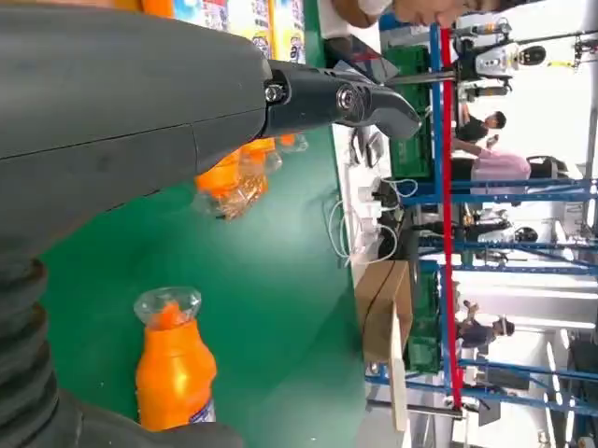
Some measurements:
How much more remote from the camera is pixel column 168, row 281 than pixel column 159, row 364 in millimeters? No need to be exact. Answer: Around 64 mm deeper.
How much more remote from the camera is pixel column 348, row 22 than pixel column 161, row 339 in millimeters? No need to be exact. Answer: Around 582 mm deeper.
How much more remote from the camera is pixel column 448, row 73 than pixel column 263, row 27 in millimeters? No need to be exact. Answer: Around 1566 mm deeper.
